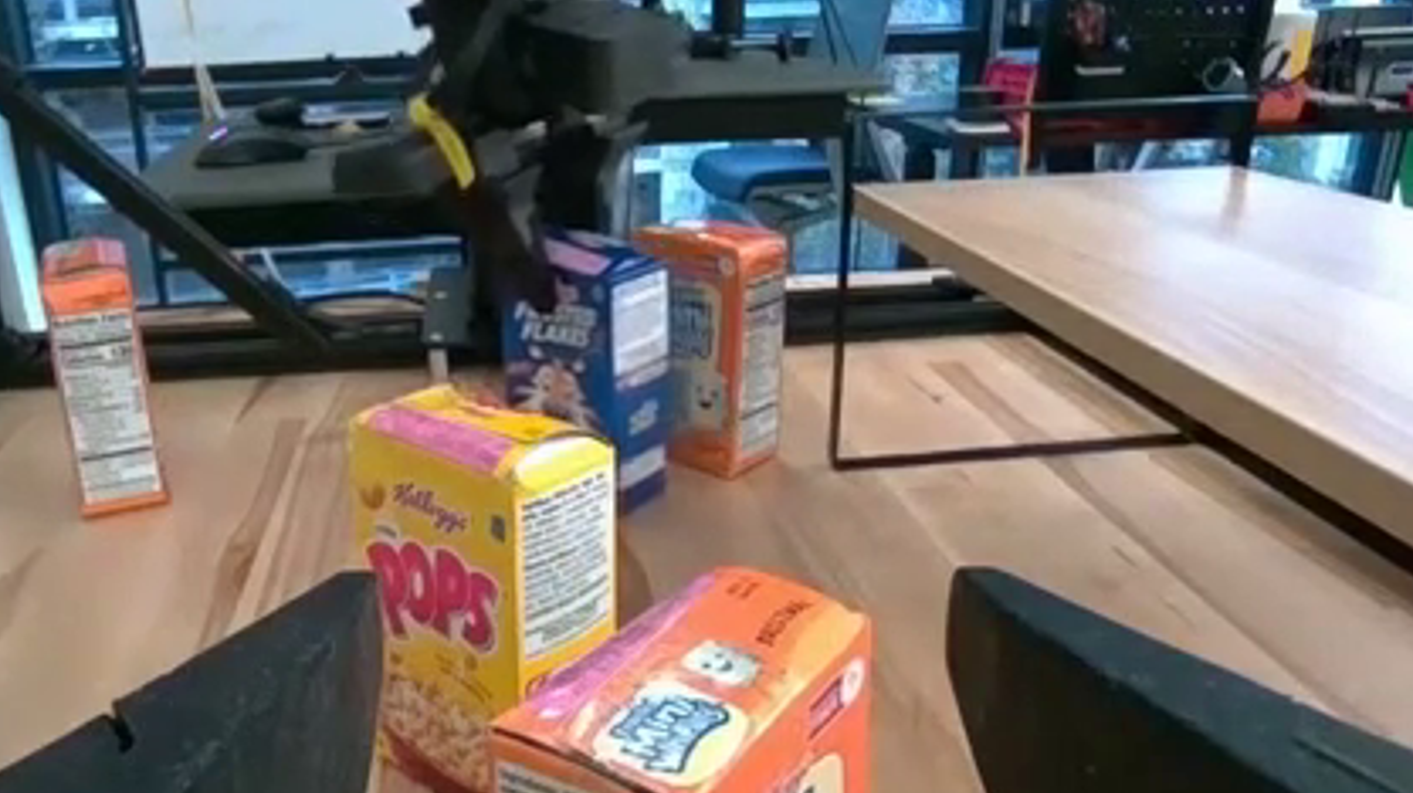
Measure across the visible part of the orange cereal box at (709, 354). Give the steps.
Actual size ≈ 12.8 cm
Edge pixels: (709, 225), (709, 472)
Size in pixels = 472 − 225 = 247 px
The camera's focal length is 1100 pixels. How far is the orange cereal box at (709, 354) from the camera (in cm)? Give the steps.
Distance = focal length × actual size / size in pixels = 1100 × 12.8 / 247 = 57.0 cm
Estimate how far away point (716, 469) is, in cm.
57.6
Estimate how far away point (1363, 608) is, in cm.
43.9
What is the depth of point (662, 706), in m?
0.193
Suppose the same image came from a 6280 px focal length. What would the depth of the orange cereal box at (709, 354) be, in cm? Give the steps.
Distance = focal length × actual size / size in pixels = 6280 × 12.8 / 247 = 325.4 cm
